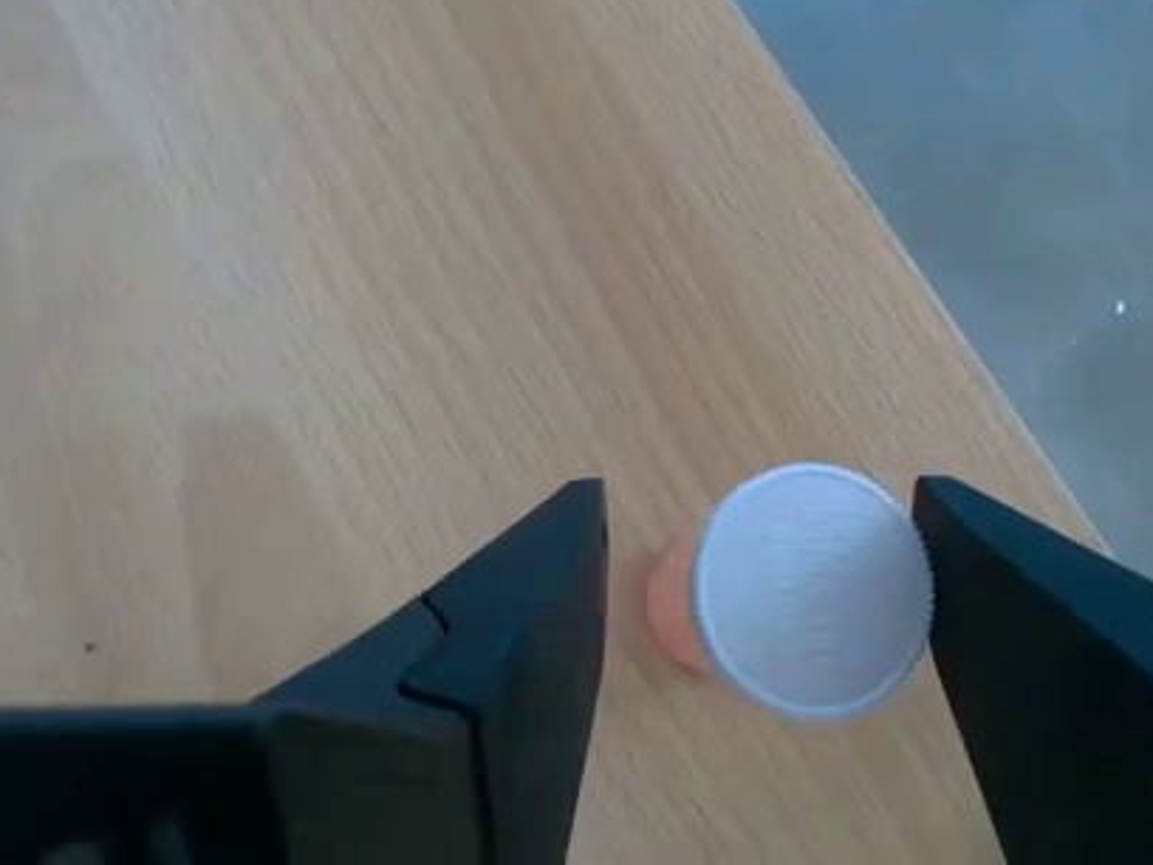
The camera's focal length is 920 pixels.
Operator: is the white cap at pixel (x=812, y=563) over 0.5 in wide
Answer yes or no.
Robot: yes
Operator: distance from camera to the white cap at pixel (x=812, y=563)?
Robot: Somewhere near 9.5 cm.
